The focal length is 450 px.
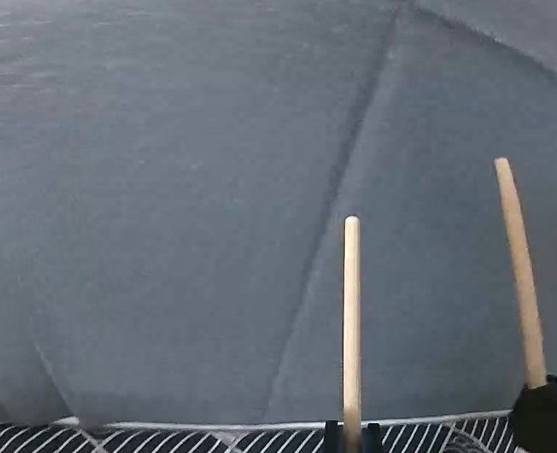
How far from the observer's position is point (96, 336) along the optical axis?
0.245m

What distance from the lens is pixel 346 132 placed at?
0.593ft

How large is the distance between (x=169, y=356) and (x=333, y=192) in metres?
0.147

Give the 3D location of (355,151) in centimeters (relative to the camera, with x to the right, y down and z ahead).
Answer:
(3.1, -3.2, 18.6)

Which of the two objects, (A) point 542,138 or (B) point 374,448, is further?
(A) point 542,138

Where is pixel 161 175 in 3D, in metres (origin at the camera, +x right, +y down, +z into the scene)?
(-0.049, -0.023, 0.185)

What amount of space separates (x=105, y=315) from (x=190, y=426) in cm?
14.6

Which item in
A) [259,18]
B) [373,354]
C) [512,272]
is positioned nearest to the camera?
[259,18]

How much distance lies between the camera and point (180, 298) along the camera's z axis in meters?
0.233

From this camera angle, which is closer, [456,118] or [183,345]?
[456,118]

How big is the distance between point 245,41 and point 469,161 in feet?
0.369

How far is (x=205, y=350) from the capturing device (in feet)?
0.872

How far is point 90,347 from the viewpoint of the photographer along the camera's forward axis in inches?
9.88

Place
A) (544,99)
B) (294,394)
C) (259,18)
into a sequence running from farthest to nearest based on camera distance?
(294,394) > (544,99) > (259,18)

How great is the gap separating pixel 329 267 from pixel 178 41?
0.135m

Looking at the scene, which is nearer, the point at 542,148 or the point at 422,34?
the point at 422,34

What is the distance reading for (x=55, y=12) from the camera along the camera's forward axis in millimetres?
135

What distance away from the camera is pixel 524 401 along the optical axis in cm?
9.7

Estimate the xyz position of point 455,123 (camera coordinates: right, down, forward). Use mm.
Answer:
(73, -47, 180)

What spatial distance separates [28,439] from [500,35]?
1.295 feet

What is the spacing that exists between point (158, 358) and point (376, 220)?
15.8 cm

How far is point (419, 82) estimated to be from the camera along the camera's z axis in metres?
0.167

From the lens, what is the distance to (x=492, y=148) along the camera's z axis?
19.0 centimetres
